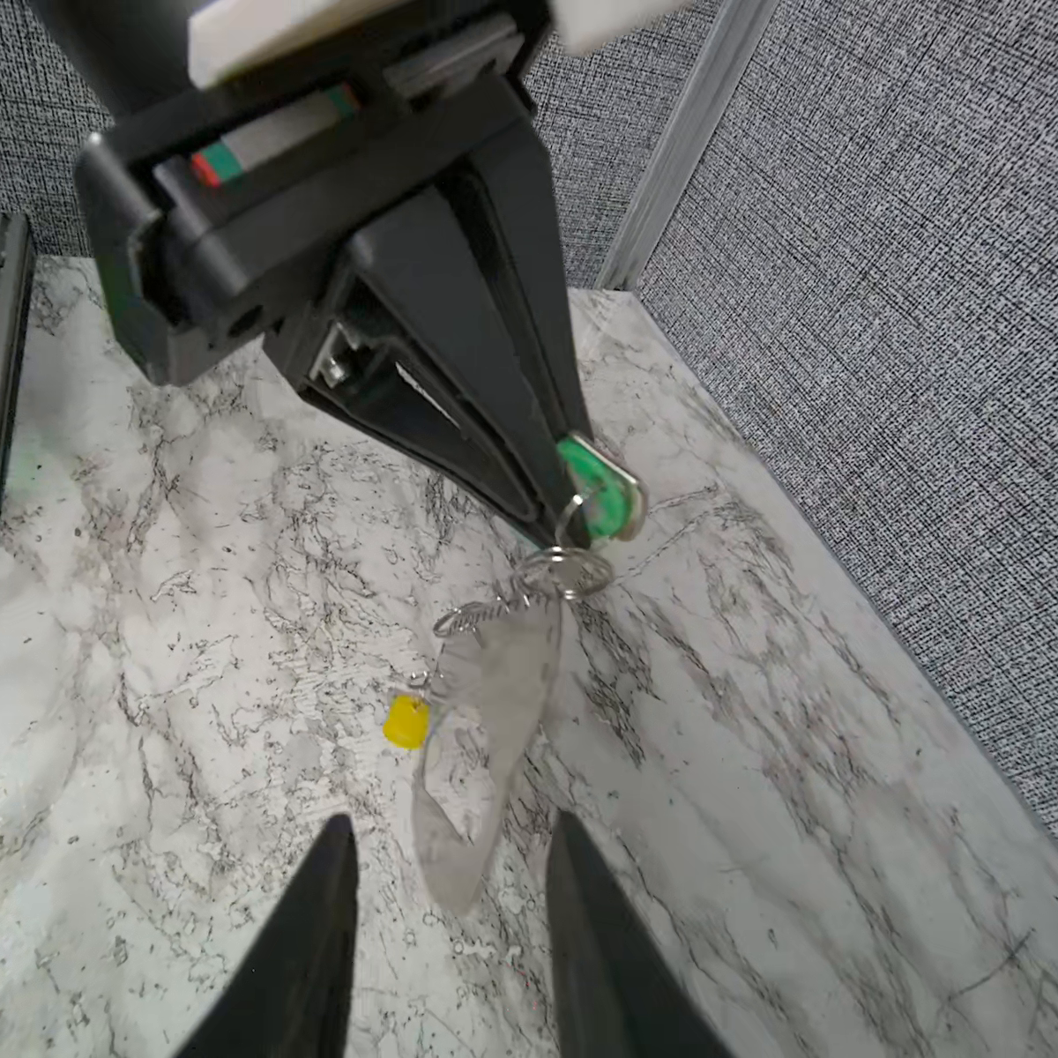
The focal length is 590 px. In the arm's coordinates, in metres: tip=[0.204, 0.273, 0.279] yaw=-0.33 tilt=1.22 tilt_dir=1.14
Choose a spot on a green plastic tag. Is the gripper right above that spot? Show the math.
Green plastic tag: pixel (596, 487)
Going straight down, the gripper lands at: (297, 1010)
Gap right in the picture ≈ 0.027 m
Gap up in the picture ≈ 0.061 m
Picture right, in the arm's axes = (cos(yaw), sin(yaw)) = (cos(-0.33), sin(-0.33)) = (0.946, -0.324)
Picture up, in the arm's axes = (-sin(yaw), cos(yaw)) = (0.324, 0.946)
Move = gap right × picture right + gap up × picture up = 0.027 × (0.946, -0.324) + 0.061 × (0.324, 0.946) = (0.045, 0.049) m
Target = tip + move = (0.204, 0.273) + (0.045, 0.049) = (0.249, 0.322) m
Distance to move = √(0.045² + 0.049²) = 0.067 m
Lined up (within 0.02 m)? 0.067 ≥ 0.02, so no
